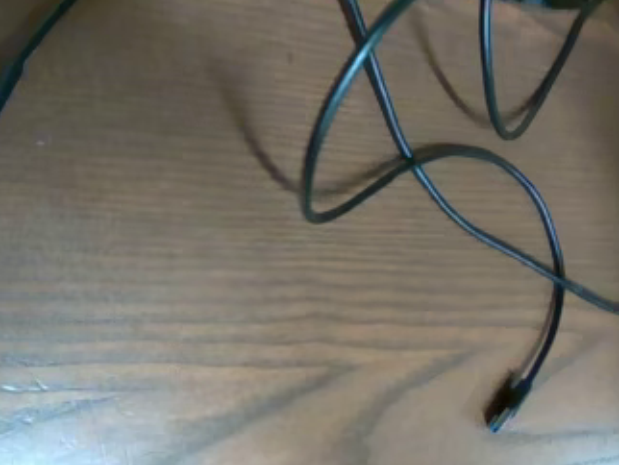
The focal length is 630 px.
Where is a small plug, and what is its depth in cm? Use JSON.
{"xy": [512, 392], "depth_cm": 36.2}
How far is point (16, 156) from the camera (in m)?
0.229
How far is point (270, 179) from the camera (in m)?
0.282
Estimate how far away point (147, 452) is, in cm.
25.6
